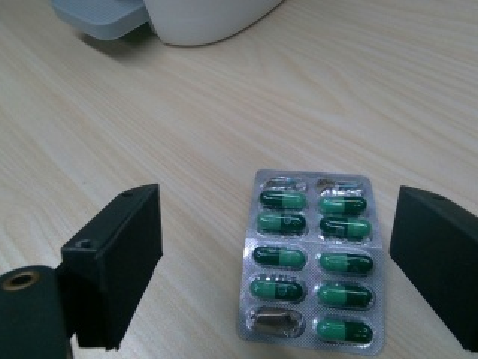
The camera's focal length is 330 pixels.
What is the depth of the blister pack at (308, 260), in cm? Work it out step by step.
True size ≈ 5.6 cm
Endpoints: (243, 257), (383, 265)
Size in the image = sqrt((383 - 243)^2 + (265 - 257)^2) = 140 px
Distance = focal length * true size / size in the image = 330 * 5.6 / 140 = 13.2 cm
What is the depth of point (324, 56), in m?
0.210
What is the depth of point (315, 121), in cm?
18.1
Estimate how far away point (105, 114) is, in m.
0.197
